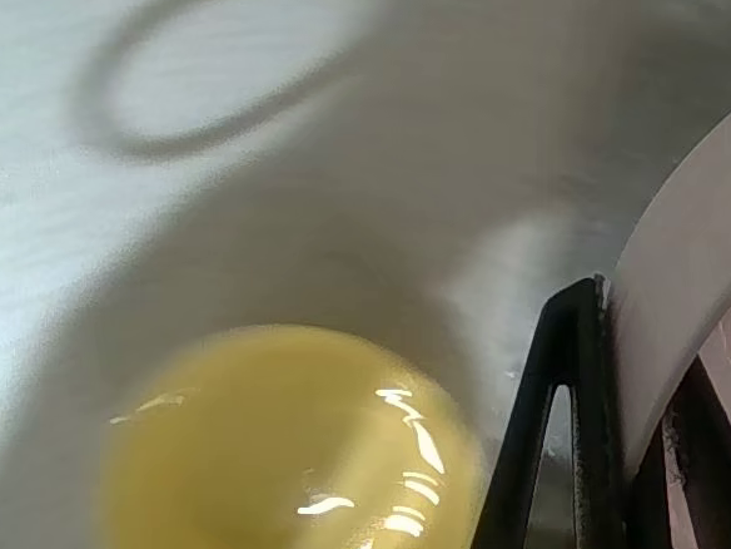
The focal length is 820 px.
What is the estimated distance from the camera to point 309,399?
30.9 cm

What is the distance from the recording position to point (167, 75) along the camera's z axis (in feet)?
1.011

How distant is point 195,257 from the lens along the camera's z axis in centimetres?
30.9

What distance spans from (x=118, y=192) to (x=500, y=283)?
0.461 feet

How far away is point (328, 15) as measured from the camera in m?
0.309

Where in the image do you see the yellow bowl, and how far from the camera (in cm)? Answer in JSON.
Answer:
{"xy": [282, 501], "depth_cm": 31.1}

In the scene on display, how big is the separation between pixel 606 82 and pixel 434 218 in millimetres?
86

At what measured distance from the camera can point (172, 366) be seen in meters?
0.310

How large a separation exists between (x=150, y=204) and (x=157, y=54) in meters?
0.052

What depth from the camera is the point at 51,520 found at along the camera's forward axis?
314 millimetres

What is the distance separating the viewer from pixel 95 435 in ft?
1.021

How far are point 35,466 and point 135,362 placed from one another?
0.052 meters

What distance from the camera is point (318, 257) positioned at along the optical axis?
1.021 feet

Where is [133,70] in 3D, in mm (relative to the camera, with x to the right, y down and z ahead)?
(-78, -69, 307)

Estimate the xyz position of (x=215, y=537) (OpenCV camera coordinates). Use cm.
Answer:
(-5.4, 9.8, 31.0)
